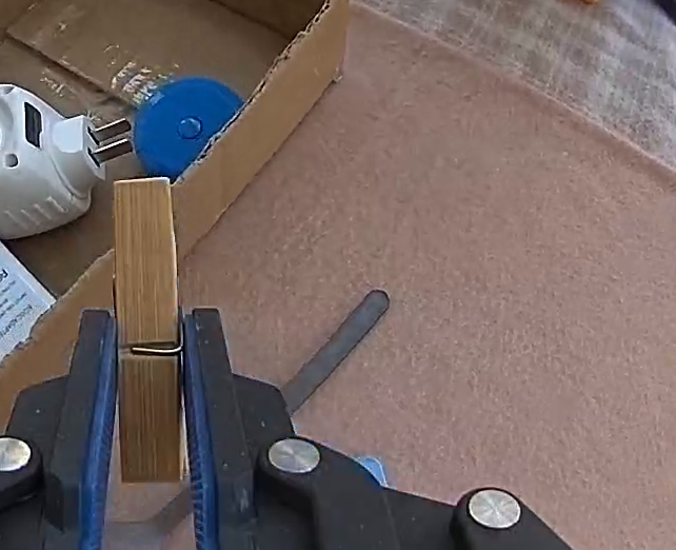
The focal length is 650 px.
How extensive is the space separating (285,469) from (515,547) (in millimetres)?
30

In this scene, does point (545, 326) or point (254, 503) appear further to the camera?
point (545, 326)

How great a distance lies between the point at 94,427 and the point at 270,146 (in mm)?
195

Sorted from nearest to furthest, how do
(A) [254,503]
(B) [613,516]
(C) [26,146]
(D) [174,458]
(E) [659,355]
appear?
(A) [254,503]
(D) [174,458]
(C) [26,146]
(B) [613,516]
(E) [659,355]

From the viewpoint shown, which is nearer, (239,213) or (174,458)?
(174,458)

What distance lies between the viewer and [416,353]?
0.249 metres

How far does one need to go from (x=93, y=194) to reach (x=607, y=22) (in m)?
0.294

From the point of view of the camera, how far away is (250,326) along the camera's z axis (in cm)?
24.7

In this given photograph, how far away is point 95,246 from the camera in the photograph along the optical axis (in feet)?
0.814

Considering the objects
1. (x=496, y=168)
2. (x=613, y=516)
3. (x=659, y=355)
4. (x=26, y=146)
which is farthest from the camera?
(x=496, y=168)

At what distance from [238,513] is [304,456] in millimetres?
12

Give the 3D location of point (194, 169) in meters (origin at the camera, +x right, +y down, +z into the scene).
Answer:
(-0.045, -0.033, 0.200)

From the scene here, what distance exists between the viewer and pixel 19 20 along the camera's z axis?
0.944 feet

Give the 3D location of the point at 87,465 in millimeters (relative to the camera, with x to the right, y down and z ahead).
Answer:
(-30, 25, 75)

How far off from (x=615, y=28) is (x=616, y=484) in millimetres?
240

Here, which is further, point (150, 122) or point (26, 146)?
point (150, 122)

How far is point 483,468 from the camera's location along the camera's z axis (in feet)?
0.766

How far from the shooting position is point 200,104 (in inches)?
10.10

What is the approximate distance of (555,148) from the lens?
11.52 inches

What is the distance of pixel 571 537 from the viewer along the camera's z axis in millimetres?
225

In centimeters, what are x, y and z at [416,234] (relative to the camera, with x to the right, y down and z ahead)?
(3.3, -1.6, 26.9)

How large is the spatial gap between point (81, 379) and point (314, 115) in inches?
8.58

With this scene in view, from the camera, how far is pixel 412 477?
230mm
